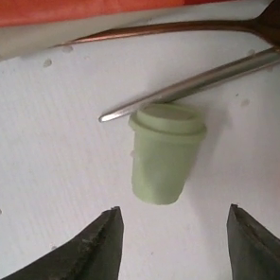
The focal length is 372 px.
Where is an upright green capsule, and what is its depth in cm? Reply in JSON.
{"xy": [165, 151], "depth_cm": 16.5}
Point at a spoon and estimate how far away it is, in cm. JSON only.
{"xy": [229, 26], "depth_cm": 17.2}
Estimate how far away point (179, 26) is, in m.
0.174
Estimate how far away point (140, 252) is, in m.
0.207
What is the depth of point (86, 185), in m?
0.202
